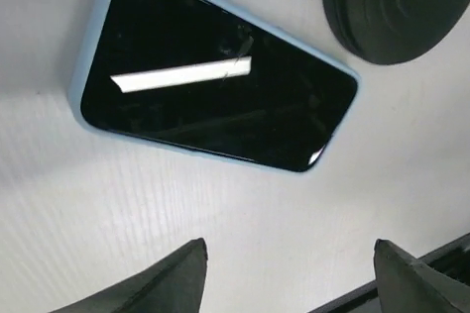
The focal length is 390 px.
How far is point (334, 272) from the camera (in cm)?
38.9
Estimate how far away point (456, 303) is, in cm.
8.5
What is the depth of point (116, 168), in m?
0.197
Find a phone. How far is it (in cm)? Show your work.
Position in the image: (182, 71)
Endpoints: (195, 150), (237, 8)
Apparent size = sqrt((237 - 195)^2 + (150 - 8)^2) = 148 px
Real size: about 7.2 cm
Depth = focal length * real size / apparent size = 390 * 7.2 / 148 = 19.0 cm
